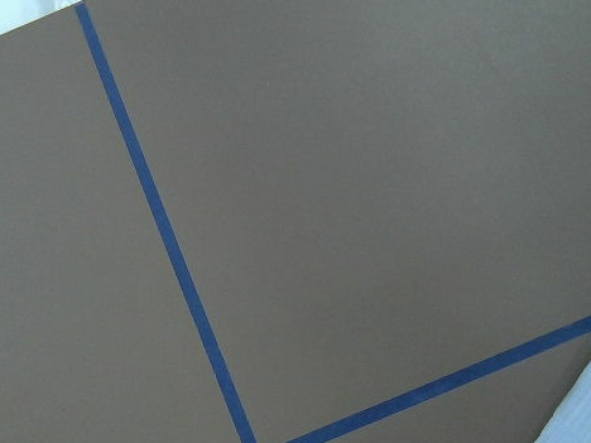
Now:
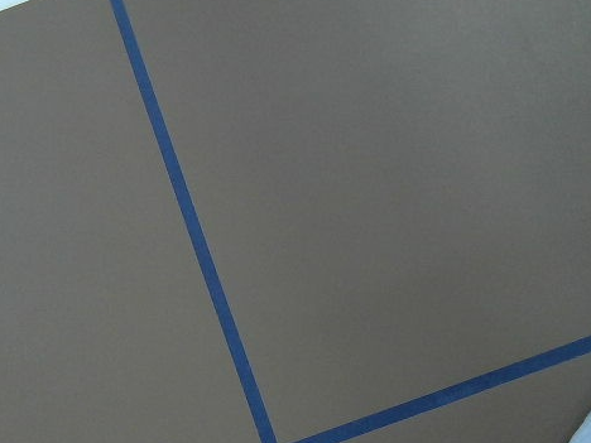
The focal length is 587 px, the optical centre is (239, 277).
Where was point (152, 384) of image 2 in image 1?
[135, 396]
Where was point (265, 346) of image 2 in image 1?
[244, 355]
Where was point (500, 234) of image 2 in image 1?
[465, 236]
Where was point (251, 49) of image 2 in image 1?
[220, 70]
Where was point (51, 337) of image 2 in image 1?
[37, 356]
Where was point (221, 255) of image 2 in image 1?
[198, 269]
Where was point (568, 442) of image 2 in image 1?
[540, 434]
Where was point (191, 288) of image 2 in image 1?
[170, 302]
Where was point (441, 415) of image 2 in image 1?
[416, 414]
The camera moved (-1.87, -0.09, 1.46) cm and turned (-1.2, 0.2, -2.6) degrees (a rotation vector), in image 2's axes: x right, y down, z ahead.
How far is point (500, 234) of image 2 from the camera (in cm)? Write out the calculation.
Match in image 1: (465, 236)
Lens distortion: small
With the camera's turn undone = (465, 236) rotated by (1.2, -0.2, 2.6) degrees = (465, 234)
Shift in x = 465 - 500 = -35 px
Pixels from centre = 465 - 239 = 226 px
Depth = (focal length × move right - pixels from centre × move ahead) / shift = (587 × (-1.87) - 226 × 1.46) / (-35) = (-1097.69 - 329.96) / (-35) = -1427.65 / (-35) = 40.8 cm
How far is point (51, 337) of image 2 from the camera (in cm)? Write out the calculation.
Match in image 1: (37, 356)
Lens distortion: small
With the camera's turn undone = (37, 356) rotated by (1.2, -0.2, 2.6) degrees = (32, 334)
Shift in x = 32 - 51 = -19 px
Pixels from centre = 32 - 239 = -207 px
Depth = (focal length × move right - pixels from centre × move ahead) / shift = (587 × (-1.87) - (-207) × 1.46) / (-19) = (-1097.69 - (-302.22)) / (-19) = -795.47 / (-19) = 41.9 cm
